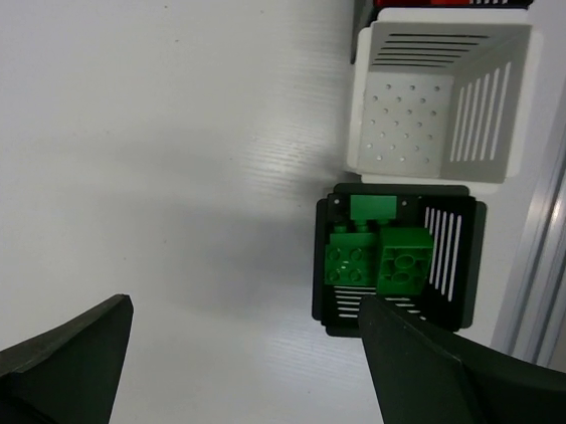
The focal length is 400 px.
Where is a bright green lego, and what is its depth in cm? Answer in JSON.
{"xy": [406, 248], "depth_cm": 25.9}
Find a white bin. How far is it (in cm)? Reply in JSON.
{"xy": [443, 75], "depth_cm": 28.5}
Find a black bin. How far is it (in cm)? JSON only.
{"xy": [443, 303], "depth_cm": 23.6}
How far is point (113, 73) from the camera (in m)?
0.322
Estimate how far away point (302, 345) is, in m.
0.338
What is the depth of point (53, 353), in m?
0.091
